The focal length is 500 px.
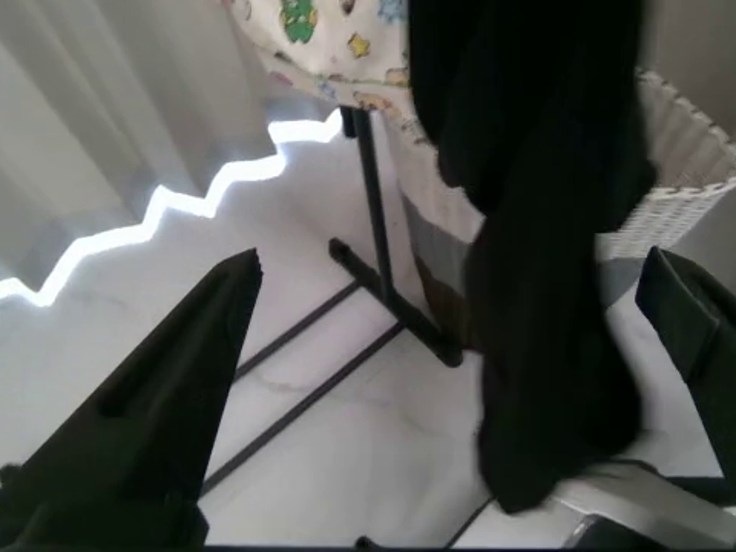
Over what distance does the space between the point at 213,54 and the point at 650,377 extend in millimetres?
1092

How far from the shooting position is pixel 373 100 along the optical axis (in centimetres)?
53.1

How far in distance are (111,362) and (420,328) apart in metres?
0.616

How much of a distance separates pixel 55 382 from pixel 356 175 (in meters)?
0.782

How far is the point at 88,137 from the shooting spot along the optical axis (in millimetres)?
1030

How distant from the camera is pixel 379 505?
2.677 feet

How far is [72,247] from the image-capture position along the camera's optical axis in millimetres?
1152

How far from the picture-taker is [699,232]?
1.085 m

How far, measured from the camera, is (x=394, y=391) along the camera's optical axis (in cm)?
93.4

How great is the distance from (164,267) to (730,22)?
4.528 feet

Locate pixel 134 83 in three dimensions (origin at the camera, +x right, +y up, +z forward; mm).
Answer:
(-457, 379, 1018)

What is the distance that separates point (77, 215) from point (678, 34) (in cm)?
144.7

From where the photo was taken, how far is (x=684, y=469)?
2.528ft

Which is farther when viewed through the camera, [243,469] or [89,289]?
[89,289]

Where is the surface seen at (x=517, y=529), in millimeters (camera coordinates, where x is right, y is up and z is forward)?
(174, -296, 565)

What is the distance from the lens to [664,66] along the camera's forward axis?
3.960 feet

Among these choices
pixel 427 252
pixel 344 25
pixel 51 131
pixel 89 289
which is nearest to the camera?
pixel 344 25

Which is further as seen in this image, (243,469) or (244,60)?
(244,60)

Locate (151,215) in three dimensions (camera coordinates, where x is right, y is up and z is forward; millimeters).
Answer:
(-505, 142, 1211)

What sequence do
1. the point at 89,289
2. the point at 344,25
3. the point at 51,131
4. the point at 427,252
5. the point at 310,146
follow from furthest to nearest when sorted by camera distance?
1. the point at 310,146
2. the point at 89,289
3. the point at 51,131
4. the point at 427,252
5. the point at 344,25

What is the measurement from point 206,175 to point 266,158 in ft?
0.522

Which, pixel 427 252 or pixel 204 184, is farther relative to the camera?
pixel 204 184

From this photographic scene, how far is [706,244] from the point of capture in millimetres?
1062
